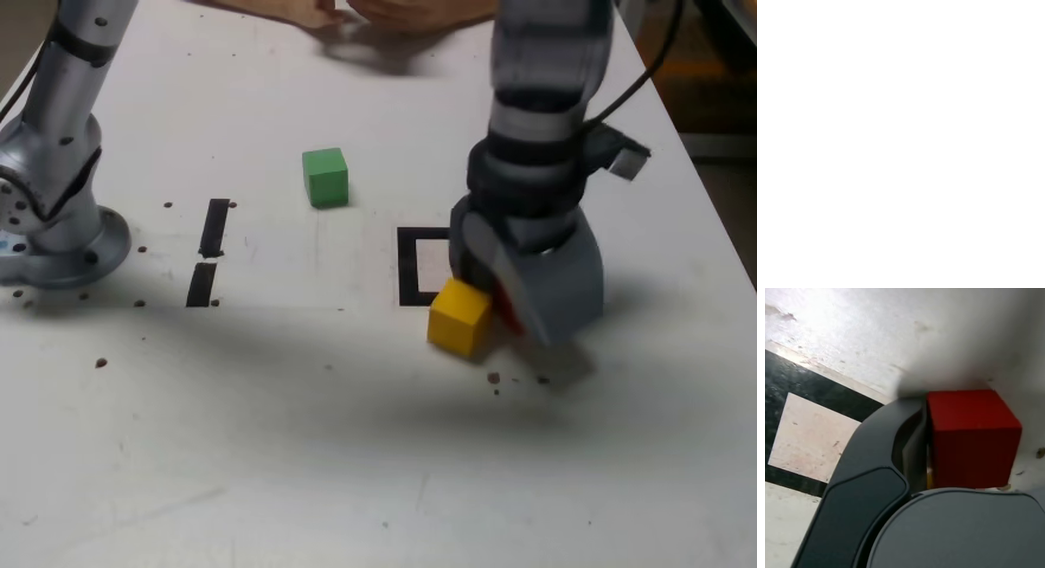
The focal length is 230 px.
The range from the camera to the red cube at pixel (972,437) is 10.1 cm.
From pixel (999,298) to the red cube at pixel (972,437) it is 6.8 cm.
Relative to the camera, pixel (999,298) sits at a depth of 10.6 cm.
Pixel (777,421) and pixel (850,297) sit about 8.5 cm from each other.
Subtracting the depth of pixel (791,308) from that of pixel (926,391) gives 2.4 cm.
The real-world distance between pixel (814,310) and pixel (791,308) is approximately 1.1 cm.
